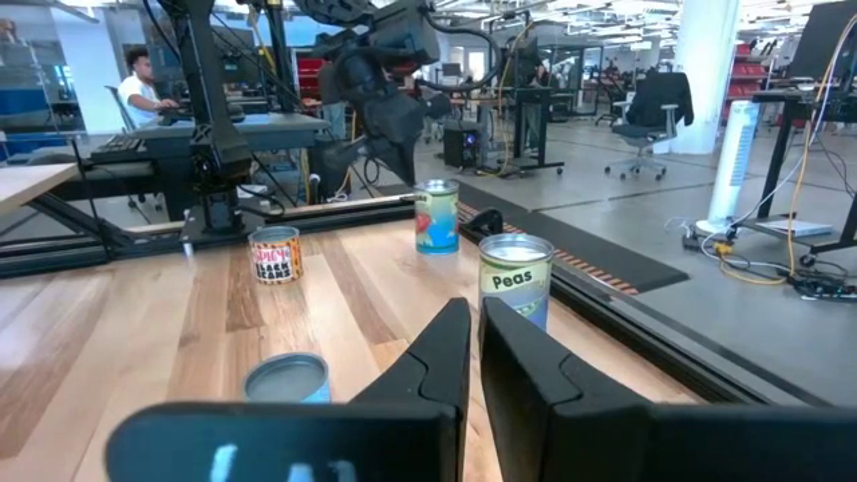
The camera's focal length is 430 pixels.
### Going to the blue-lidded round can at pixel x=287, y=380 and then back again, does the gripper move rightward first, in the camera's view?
No.

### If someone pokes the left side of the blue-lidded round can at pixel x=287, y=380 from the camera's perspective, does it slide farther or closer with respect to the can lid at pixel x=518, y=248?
Closer.

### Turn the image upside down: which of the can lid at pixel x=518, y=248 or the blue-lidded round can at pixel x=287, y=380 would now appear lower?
The can lid.

